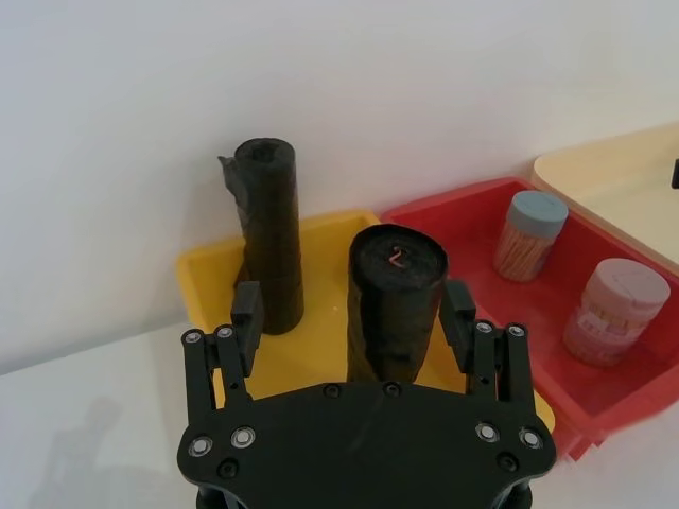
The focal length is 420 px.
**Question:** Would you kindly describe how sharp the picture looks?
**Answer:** The picture is a little soft, with fine details such as the print on the pink container hard to make out.

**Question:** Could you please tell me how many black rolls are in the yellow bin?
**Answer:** There are two black rolls in the yellow bin.

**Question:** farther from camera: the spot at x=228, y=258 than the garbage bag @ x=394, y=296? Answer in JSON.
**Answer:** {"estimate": true}

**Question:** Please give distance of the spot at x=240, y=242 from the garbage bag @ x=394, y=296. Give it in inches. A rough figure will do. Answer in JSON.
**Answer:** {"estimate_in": 8}

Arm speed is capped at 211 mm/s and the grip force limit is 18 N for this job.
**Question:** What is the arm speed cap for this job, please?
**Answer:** 211 mm/s

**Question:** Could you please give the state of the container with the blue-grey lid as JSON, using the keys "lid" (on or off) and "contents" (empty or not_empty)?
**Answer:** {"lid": "on", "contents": "not_empty"}

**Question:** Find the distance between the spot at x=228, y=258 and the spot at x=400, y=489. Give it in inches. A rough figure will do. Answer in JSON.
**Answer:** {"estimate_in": 11}

